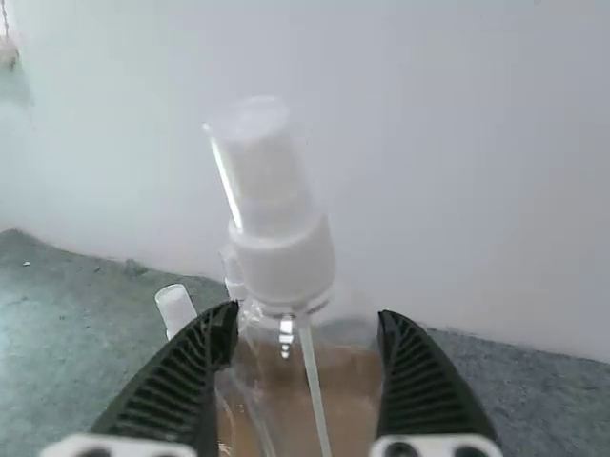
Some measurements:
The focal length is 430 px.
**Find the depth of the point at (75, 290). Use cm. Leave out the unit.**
54

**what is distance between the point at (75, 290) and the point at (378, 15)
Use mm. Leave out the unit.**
469

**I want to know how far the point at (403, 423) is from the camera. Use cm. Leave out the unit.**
8

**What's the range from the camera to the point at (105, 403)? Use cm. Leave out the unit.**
37

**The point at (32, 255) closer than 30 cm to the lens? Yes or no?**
no

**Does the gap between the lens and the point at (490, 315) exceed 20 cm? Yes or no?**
yes

